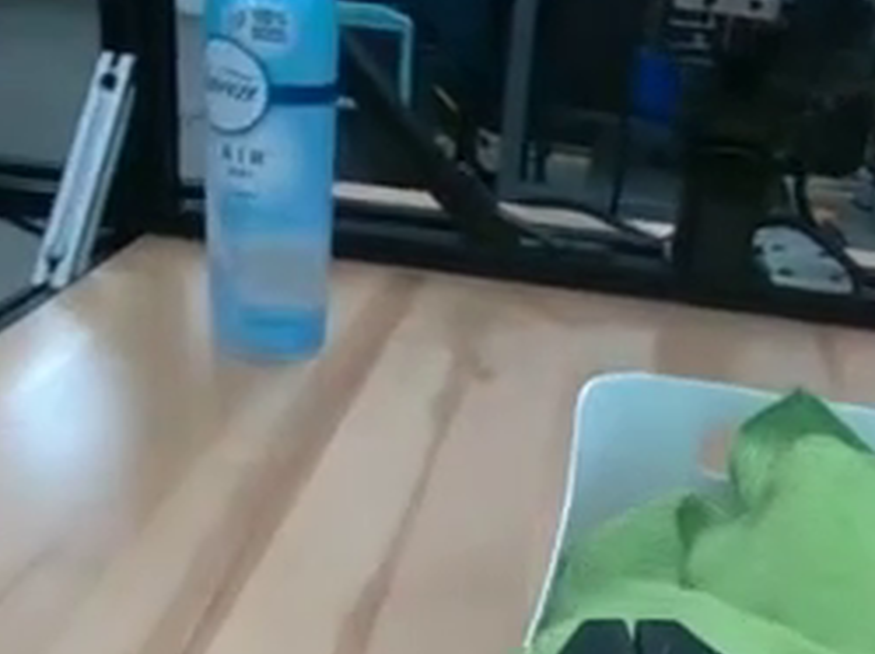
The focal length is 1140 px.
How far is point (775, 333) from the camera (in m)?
0.661
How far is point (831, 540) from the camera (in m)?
0.280
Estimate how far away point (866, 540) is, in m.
0.285
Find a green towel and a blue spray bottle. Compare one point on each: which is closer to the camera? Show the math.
Green towel: pixel (845, 568), depth ≈ 27.4 cm
Blue spray bottle: pixel (267, 12), depth ≈ 47.6 cm
Depths: 27.4 < 47.6
Closer to the camera: green towel
